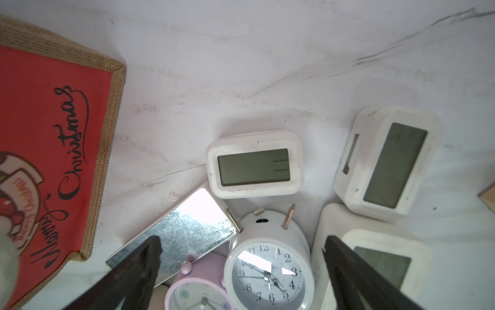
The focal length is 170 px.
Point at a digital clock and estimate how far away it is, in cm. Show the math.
Location: (254, 163)
Opposite edges: (207, 168), (302, 160)
Span in pixels = sqrt((302 - 207)^2 + (168 - 160)^2) = 95 px
Physical span ≈ 8.8 cm
Depth = focal length * physical span / span in pixels = 170 * 8.8 / 95 = 15.7 cm
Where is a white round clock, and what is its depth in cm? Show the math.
Location: (268, 268)
Opposite edges: (227, 260), (309, 260)
Span in pixels = 309 - 227 = 82 px
Physical span ≈ 7.3 cm
Depth = focal length * physical span / span in pixels = 170 * 7.3 / 82 = 15.1 cm
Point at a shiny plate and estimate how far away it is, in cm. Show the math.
Location: (181, 228)
Opposite edges: (156, 220), (185, 260)
Span in pixels = sqrt((185 - 156)^2 + (260 - 220)^2) = 49 px
Physical span ≈ 5.4 cm
Depth = focal length * physical span / span in pixels = 170 * 5.4 / 49 = 18.7 cm
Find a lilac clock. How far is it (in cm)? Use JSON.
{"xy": [198, 293], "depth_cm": 19.7}
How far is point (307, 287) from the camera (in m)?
0.15
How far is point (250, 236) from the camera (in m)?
0.16
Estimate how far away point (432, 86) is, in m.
0.15
